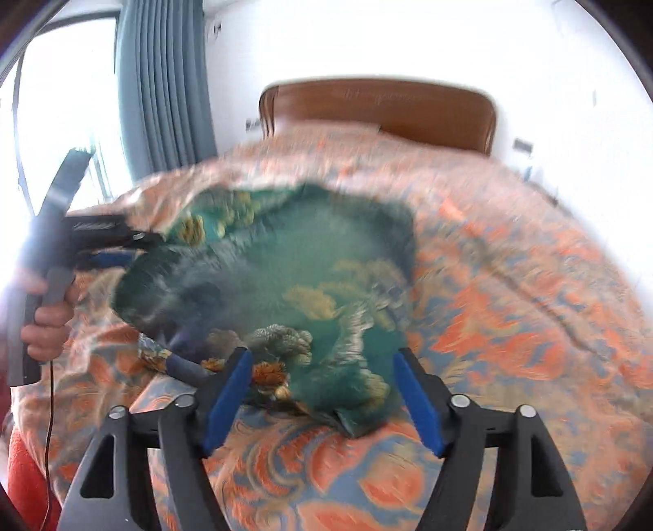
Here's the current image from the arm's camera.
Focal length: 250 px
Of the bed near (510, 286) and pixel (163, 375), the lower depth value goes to pixel (163, 375).
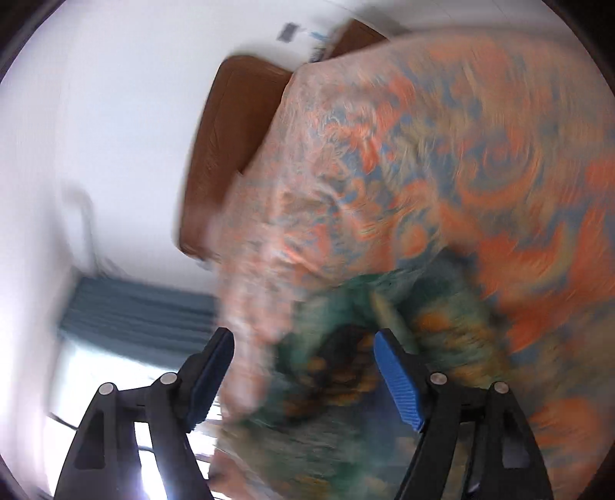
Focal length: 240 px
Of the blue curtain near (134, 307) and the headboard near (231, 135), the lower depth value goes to the headboard.
